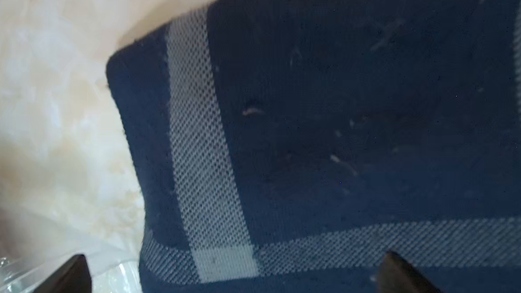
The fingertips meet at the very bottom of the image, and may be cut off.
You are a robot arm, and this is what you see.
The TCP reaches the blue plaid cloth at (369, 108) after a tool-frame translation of 6 cm right, 3 cm up and 5 cm forward.
